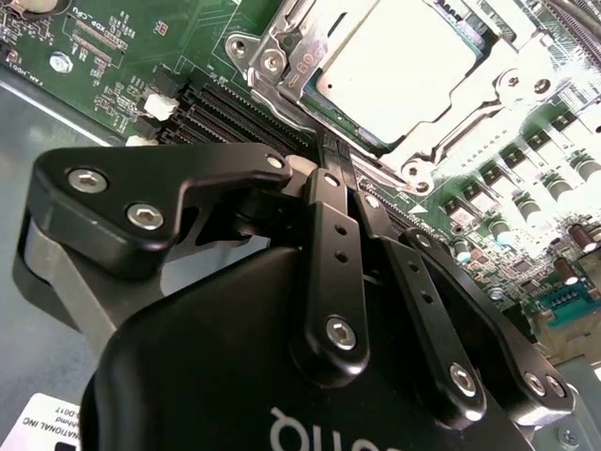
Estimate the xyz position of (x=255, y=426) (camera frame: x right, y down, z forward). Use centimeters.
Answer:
(-0.6, 3.0, 5.5)

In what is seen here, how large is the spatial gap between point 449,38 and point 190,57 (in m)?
0.091

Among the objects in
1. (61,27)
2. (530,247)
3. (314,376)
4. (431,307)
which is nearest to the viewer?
(314,376)

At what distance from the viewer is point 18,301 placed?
0.338ft

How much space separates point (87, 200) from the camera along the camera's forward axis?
69 mm

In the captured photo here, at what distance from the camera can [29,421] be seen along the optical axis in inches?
3.53

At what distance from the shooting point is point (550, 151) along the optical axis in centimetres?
14.2

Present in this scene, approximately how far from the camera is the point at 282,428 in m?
0.056

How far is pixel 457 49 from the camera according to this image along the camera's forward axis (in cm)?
12.2

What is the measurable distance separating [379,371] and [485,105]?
110mm

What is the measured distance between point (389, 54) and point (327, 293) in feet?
0.295

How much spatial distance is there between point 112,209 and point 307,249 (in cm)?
4.3

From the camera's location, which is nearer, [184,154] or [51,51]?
[184,154]

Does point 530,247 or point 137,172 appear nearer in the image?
point 137,172

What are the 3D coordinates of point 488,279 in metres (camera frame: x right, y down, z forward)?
(0.103, 0.030, 0.200)

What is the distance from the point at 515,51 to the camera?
12.1 cm

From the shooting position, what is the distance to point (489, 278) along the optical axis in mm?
199
